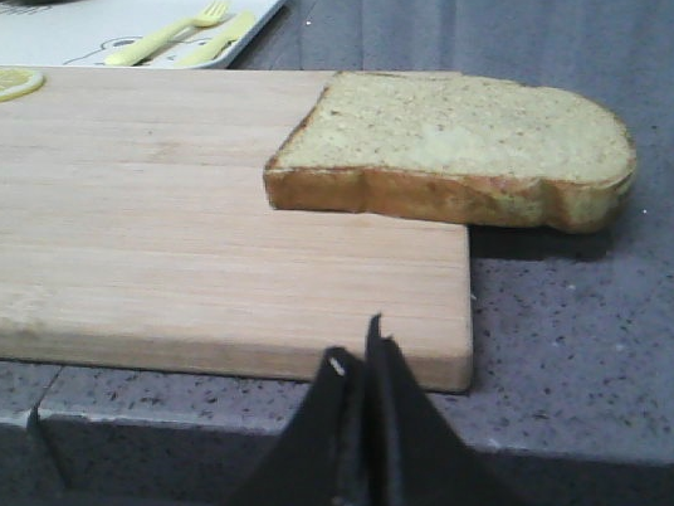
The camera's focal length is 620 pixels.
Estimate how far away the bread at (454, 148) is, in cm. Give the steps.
True size ≈ 14.0 cm
Edges: (291, 135), (636, 163)
Size in the image = √((636 − 291)² + (163 − 135)²) = 346 px
Depth = focal length × true size / size in the image = 620 × 14.0 / 346 = 25.1 cm
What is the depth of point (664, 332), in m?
0.206
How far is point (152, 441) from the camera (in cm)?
18.4
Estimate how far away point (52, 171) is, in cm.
28.4
